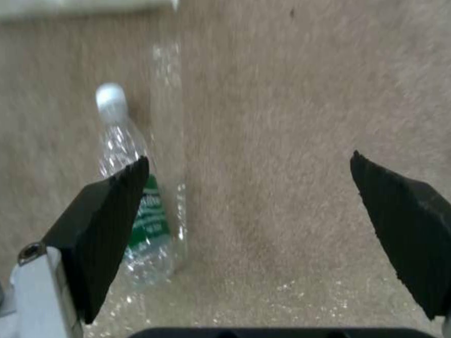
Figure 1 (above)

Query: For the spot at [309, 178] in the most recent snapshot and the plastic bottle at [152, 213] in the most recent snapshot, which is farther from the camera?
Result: the spot at [309, 178] in the most recent snapshot
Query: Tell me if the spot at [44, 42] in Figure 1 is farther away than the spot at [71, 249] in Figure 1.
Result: yes
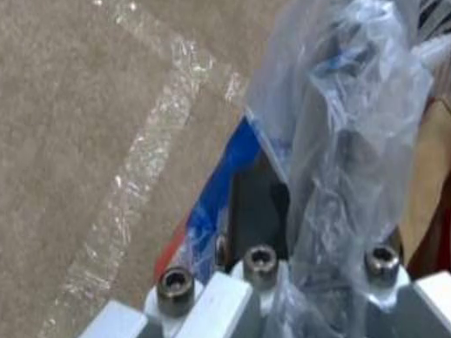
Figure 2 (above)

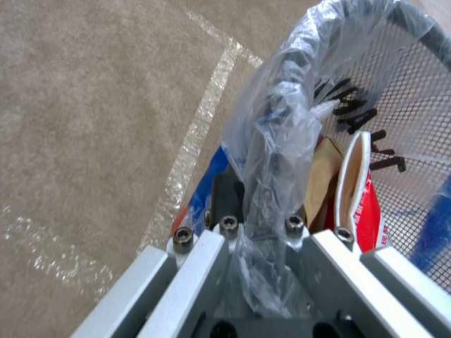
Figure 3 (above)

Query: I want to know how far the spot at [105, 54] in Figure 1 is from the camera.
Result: 33.5 centimeters
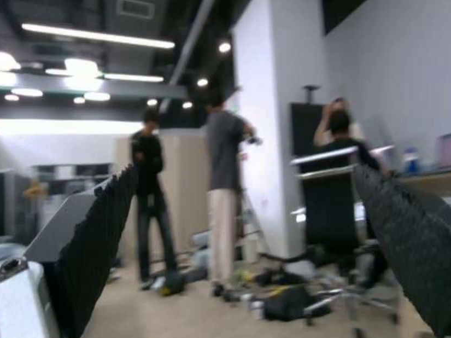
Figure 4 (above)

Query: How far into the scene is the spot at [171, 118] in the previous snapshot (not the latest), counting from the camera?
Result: 53.3 centimeters
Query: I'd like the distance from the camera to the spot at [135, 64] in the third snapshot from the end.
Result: 56.1 centimeters
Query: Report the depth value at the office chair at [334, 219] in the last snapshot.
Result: 187.6 centimeters
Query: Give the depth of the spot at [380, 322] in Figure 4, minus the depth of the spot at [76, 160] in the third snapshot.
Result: 143.8 centimeters
